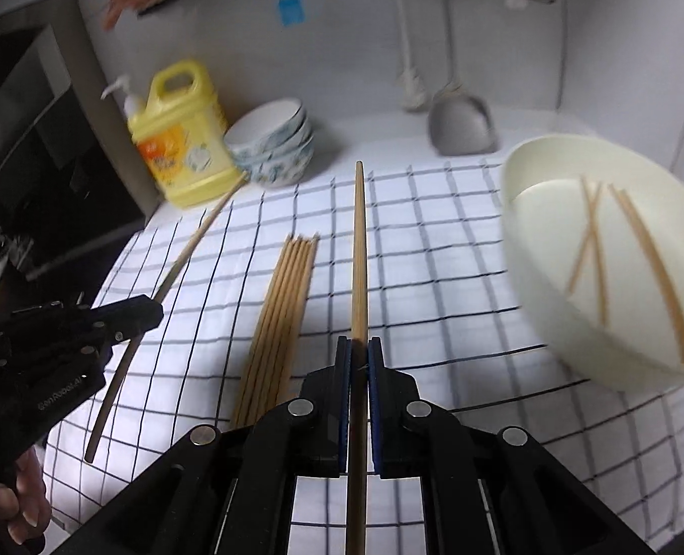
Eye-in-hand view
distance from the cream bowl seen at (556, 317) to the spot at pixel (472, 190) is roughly 20.9 cm
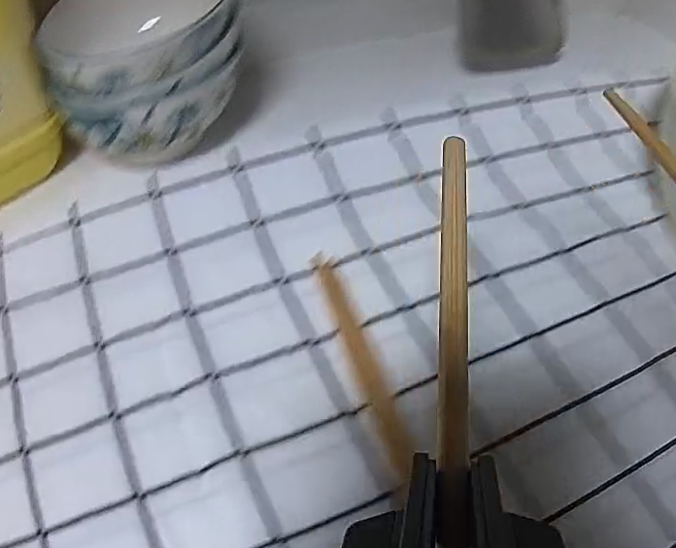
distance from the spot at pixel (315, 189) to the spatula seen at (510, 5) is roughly 20.6 cm
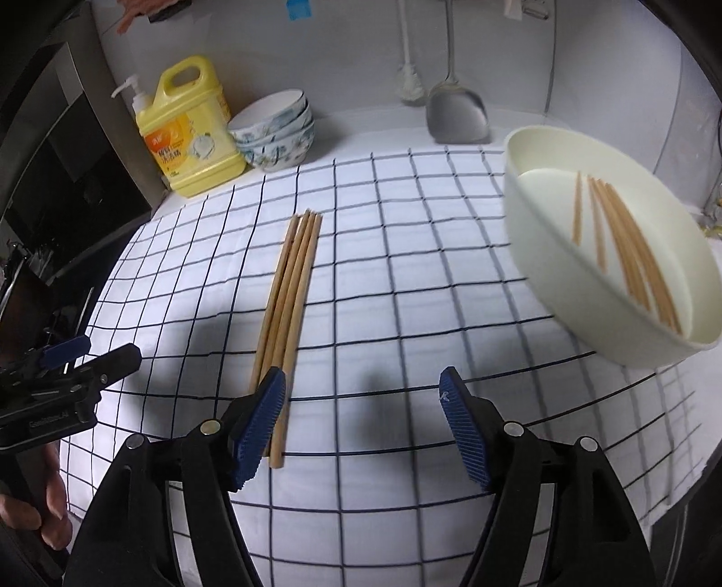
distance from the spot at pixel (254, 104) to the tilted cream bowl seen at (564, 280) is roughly 44.4 cm
